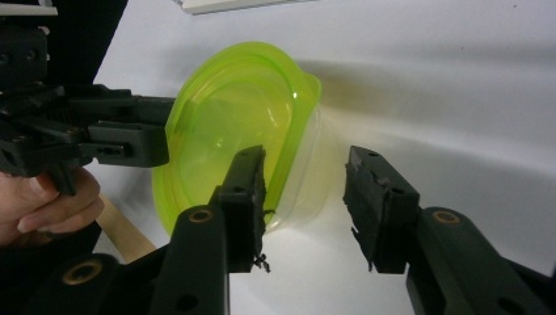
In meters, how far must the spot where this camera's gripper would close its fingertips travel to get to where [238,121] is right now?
0.043

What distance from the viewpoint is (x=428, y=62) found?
0.148 meters

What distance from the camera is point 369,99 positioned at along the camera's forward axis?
0.536 ft

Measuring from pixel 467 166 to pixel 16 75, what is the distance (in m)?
0.271

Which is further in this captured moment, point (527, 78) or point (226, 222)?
point (527, 78)

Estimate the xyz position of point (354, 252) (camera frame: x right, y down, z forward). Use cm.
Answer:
(4.0, 4.9, 14.7)

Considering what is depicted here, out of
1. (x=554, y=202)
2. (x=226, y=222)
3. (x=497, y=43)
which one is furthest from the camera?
(x=497, y=43)

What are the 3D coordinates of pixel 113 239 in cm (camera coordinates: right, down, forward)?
(-18.9, 9.5, 32.6)

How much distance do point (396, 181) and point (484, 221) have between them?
7.0 centimetres

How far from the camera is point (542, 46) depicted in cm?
12.1

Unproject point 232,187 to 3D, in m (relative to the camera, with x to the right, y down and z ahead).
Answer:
(-0.012, 0.008, 0.075)

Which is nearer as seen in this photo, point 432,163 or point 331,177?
point 432,163

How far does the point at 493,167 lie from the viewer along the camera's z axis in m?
0.120

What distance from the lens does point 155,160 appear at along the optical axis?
15.7 cm

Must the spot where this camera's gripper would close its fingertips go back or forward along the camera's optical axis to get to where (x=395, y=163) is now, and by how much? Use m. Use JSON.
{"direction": "forward", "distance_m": 0.033}

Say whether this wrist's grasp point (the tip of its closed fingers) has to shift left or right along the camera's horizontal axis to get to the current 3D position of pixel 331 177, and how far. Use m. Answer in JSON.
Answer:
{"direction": "right", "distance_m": 0.022}

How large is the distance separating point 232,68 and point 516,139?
12.8cm

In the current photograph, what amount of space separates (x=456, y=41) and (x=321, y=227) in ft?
0.391

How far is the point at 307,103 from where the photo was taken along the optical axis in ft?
0.290

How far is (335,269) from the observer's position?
150 millimetres

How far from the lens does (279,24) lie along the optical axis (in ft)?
0.738

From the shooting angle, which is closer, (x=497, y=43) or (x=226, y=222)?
(x=226, y=222)

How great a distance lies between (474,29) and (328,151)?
0.094 metres

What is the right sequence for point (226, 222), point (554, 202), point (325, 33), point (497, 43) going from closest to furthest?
point (226, 222) → point (554, 202) → point (497, 43) → point (325, 33)

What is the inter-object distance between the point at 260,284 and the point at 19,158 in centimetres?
14.5

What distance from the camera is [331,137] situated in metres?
0.172

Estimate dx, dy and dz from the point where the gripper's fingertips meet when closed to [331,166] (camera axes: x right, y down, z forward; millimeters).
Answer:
(23, -1, 55)
